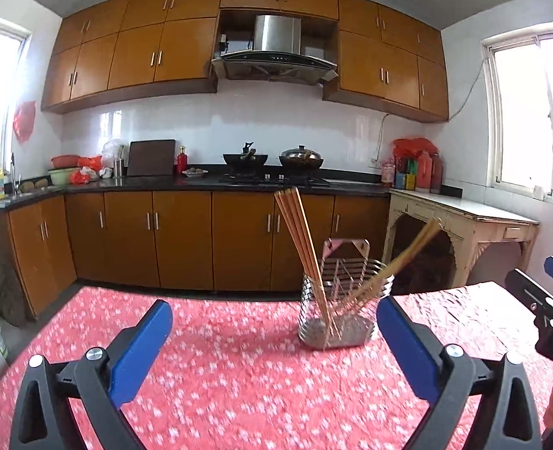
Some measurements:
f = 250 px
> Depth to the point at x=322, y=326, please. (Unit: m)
Estimated at 0.369m.
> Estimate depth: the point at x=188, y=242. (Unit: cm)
The point at x=188, y=242 sits about 144.5cm away.
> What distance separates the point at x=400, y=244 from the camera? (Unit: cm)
It's roughly 150.0cm from the lens.
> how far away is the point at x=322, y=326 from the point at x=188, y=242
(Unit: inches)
Just about 48.8in.
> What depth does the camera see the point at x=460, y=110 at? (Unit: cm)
148.2cm.
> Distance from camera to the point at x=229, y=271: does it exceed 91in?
no
